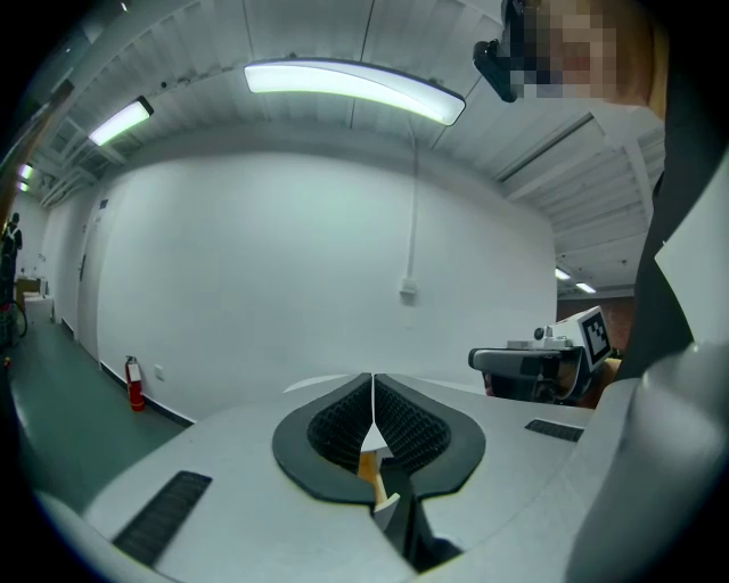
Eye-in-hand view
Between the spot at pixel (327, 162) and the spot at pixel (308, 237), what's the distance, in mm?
587 mm
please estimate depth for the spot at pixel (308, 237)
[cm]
97.4 cm
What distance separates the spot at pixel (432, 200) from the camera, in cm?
115.5 cm
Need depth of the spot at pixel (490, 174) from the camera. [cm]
128.2 cm
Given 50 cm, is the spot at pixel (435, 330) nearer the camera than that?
No
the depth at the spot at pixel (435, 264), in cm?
112.5 cm
